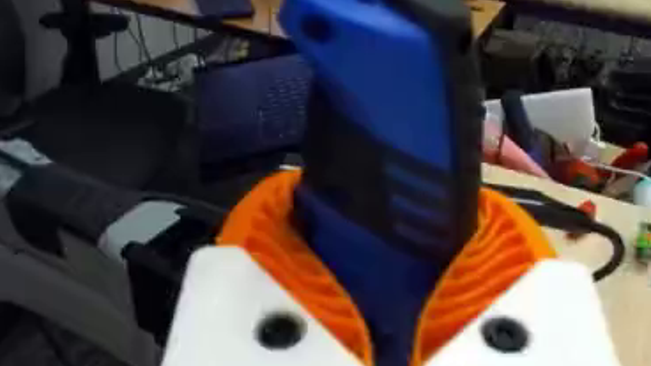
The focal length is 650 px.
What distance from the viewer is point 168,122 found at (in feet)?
6.138

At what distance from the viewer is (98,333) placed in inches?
18.98

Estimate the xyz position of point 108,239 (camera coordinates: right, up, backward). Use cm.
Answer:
(-13.4, -3.5, -41.5)

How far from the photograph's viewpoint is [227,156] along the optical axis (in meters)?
0.900

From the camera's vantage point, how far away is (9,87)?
1825mm

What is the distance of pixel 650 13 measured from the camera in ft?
6.089

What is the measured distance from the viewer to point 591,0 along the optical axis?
194.2 centimetres

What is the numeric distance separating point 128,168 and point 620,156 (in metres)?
1.158

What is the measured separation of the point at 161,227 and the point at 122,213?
0.031 m

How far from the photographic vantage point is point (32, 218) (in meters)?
0.451

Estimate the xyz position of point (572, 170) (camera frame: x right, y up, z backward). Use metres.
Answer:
(0.398, 0.020, -1.017)

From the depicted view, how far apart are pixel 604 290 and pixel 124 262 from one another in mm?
507

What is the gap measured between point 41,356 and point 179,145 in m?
0.658

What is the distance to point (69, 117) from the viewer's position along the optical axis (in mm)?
1856

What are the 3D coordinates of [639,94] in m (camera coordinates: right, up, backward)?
(1.227, 0.346, -2.437)

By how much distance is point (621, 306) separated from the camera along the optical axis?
66.0cm

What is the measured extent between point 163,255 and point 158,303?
0.029 m
